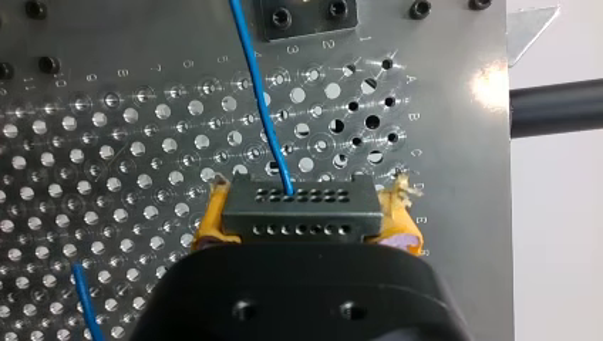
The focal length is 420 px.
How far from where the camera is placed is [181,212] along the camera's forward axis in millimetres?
268

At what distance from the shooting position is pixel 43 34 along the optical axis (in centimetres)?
25.6

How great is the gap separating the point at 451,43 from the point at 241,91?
120 millimetres

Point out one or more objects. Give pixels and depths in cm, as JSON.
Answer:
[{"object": "black connector", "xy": [299, 206], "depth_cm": 11.4}]

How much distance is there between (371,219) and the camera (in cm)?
11.1

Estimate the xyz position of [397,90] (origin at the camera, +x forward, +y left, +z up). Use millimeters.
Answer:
(241, -55, 48)

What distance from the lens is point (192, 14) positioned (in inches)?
9.60

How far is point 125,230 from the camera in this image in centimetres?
27.5

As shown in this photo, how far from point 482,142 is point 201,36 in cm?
17.2

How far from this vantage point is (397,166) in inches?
9.80

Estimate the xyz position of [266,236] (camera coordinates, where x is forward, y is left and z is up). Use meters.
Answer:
(0.114, 0.009, -0.016)

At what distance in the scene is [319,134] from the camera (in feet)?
0.82

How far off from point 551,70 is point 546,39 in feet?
0.06

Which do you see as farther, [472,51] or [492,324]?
[492,324]

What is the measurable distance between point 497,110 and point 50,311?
0.31 metres

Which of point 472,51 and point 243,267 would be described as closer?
point 243,267

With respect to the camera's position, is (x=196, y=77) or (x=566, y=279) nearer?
(x=196, y=77)

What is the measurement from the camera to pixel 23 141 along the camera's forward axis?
0.888 feet
